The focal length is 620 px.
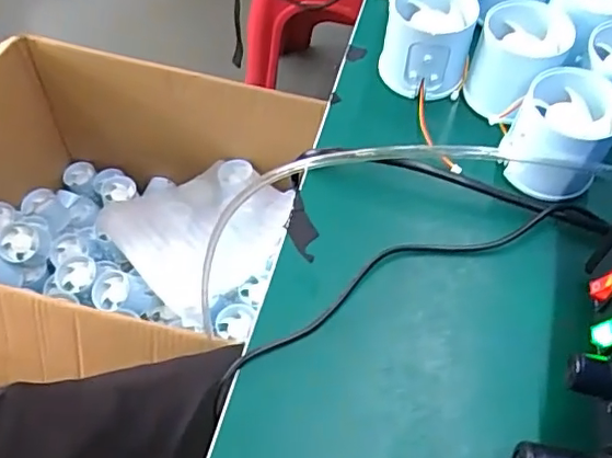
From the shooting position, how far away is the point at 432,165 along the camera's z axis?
1.100 ft

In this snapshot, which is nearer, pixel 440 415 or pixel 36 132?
pixel 440 415

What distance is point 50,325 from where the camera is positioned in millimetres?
650

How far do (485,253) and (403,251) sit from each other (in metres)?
0.045

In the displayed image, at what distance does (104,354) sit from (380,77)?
42.3 centimetres

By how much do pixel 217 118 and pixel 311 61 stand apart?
2.084ft

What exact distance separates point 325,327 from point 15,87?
0.764 m

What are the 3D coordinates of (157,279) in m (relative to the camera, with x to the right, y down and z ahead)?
(-0.197, 0.067, 0.830)

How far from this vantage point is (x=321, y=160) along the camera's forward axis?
1.137 ft

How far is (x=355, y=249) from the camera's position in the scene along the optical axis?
1.058 feet

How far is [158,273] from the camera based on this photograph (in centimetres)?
82.9

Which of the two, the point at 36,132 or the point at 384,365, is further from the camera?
the point at 36,132

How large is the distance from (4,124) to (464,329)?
822 millimetres

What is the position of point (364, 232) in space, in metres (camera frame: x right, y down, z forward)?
(0.031, 0.002, 0.329)

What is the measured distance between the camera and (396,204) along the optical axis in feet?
1.104

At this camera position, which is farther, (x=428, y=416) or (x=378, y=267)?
(x=378, y=267)

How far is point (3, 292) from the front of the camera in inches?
25.39

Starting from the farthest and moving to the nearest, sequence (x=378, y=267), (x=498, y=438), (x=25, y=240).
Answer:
(x=25, y=240), (x=378, y=267), (x=498, y=438)

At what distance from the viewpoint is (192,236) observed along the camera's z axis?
849 mm

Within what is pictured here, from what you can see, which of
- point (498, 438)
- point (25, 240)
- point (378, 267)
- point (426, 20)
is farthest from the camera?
point (25, 240)

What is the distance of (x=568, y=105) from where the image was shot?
0.333 metres

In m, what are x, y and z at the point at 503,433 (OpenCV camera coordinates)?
(0.088, 0.091, 0.274)

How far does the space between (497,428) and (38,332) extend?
1.734 ft
